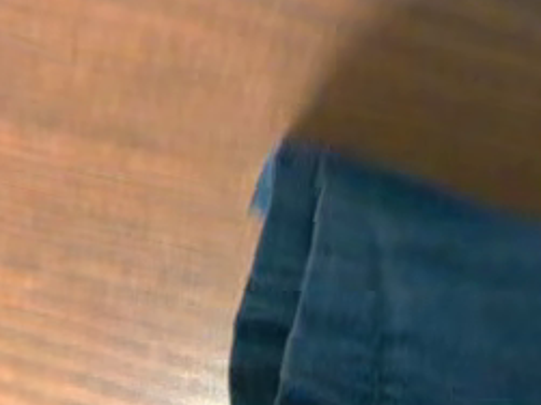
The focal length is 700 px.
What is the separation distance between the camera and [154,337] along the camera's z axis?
282 millimetres

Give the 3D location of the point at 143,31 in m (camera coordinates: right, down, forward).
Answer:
(-0.048, -0.066, 0.284)

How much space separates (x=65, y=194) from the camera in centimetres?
28.8

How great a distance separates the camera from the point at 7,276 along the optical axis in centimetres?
29.2

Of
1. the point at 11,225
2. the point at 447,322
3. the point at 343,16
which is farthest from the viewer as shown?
the point at 11,225

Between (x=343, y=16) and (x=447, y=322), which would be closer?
(x=447, y=322)

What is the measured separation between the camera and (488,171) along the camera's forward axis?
10.34 inches

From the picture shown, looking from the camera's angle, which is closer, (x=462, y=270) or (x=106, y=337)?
(x=462, y=270)

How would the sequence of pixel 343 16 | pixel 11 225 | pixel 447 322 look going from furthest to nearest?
1. pixel 11 225
2. pixel 343 16
3. pixel 447 322

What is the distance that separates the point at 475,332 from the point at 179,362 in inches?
4.60

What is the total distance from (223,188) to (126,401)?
9.5cm

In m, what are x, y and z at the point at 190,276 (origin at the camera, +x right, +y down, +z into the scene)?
(-0.031, 0.030, 0.280)

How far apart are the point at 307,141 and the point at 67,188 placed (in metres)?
0.097

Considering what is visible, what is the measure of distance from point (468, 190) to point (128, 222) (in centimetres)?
13.4

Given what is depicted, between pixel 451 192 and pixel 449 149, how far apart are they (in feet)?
0.054

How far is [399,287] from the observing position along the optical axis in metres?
0.256

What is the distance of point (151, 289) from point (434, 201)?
0.381 ft

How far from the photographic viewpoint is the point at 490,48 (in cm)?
26.3

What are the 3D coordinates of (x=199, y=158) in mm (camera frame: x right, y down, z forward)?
(-27, -17, 280)

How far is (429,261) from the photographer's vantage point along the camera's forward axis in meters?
0.256

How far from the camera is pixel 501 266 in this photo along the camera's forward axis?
0.829 feet

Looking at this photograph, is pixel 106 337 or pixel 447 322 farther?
pixel 106 337

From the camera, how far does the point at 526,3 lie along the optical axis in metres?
0.261
